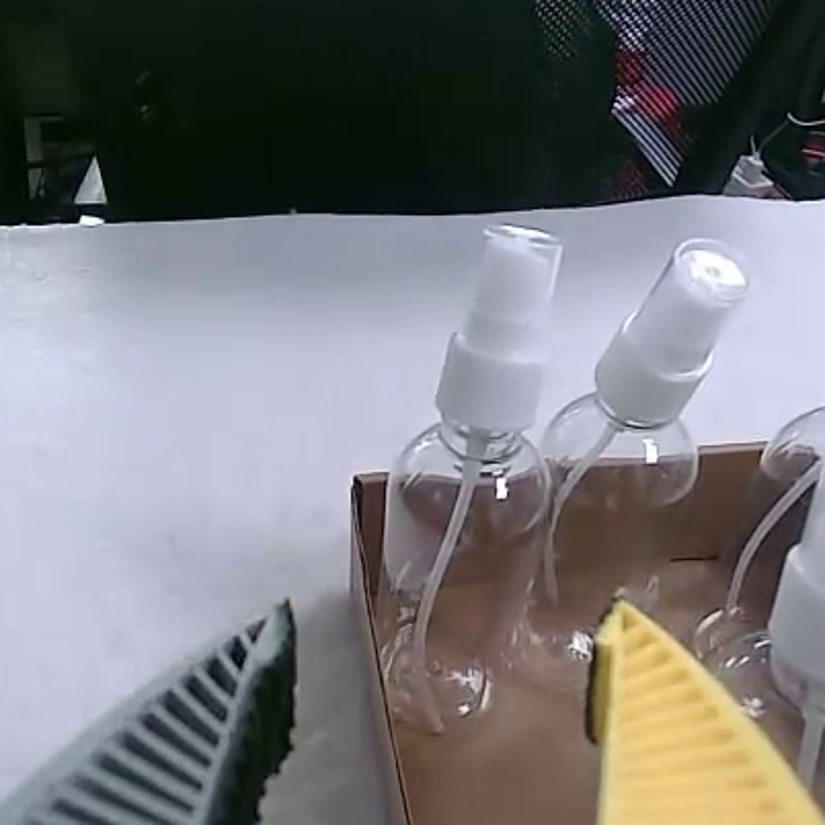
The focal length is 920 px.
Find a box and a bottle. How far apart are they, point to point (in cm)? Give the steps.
Box: at (493, 809), depth: about 26.9 cm
Bottle: at (470, 481), depth: about 22.1 cm
Offset across the image: about 9.9 cm
Depth offset = 26.9 - 22.1 = 4.8 cm
Total distance = sqrt(offset across the image^2 + depth offset^2) = sqrt(9.9^2 + 4.8^2) = 11.0 cm
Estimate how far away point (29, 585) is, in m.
0.326
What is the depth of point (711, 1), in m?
0.536
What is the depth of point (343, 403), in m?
0.404
